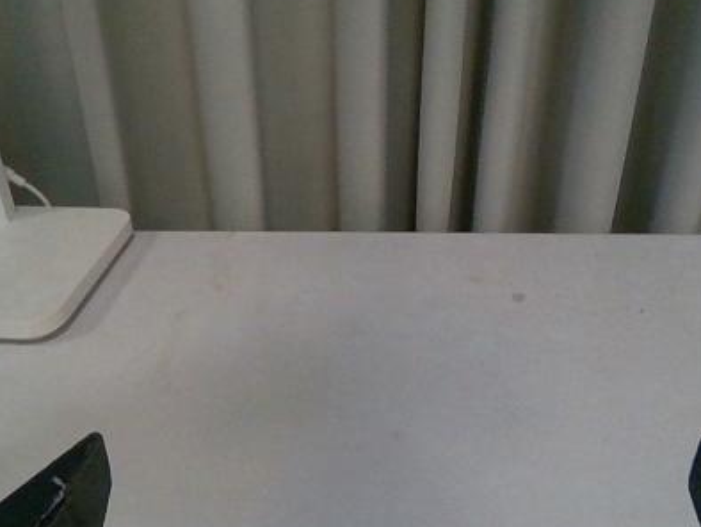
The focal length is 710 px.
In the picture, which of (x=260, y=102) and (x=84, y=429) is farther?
(x=260, y=102)

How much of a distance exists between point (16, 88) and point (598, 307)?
1.498 feet

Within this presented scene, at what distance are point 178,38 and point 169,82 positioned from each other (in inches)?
1.36

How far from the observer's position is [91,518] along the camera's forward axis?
91 millimetres

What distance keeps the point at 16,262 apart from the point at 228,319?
15.3cm

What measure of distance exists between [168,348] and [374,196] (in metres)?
0.221

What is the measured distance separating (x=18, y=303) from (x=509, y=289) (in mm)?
307

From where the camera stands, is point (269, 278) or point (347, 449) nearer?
point (347, 449)

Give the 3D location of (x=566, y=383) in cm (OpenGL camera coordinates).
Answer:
(11.6, -6.5, -38.1)

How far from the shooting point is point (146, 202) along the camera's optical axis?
1.918 feet

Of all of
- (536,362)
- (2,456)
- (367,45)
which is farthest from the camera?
(367,45)

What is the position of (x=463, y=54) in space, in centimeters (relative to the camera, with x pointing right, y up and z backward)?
(7.9, 14.7, -50.8)

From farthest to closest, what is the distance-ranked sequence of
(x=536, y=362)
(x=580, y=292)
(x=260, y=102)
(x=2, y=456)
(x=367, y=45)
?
(x=260, y=102), (x=367, y=45), (x=580, y=292), (x=536, y=362), (x=2, y=456)

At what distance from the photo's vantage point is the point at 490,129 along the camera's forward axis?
1.714 ft

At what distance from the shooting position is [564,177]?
54.0 centimetres

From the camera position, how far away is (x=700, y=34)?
492mm

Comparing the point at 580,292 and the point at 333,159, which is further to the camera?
the point at 333,159

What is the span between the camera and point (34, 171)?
58.1cm

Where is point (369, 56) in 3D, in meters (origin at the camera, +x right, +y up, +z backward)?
(0.013, 0.146, -0.505)

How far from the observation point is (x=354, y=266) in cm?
49.3

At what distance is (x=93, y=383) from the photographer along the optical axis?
1.234ft

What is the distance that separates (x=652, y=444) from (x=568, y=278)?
159 millimetres

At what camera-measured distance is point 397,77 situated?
52.5cm
